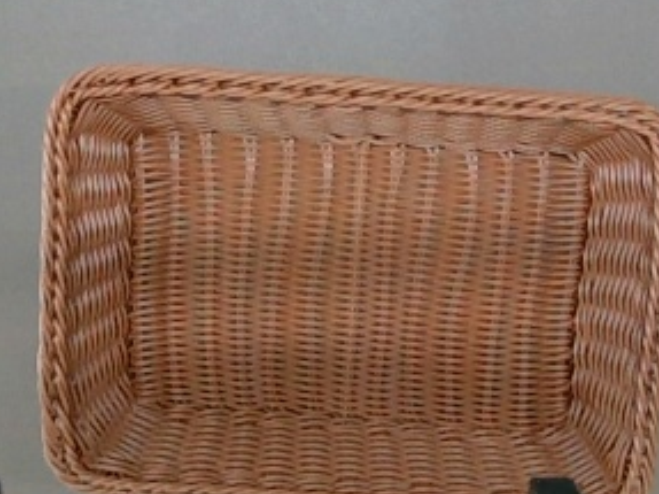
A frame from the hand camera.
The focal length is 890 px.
Depth of the brown basket seen at <363, 86> from the viewer (millimetres)? Roughly is fine. Answer in JSON.
=> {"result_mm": 465}
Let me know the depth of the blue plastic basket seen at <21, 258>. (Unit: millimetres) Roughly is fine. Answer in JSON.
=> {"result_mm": null}
What depth does the camera see pixel <246, 152> at (millimetres)? Roughly is fine. Answer in JSON.
=> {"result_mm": 526}
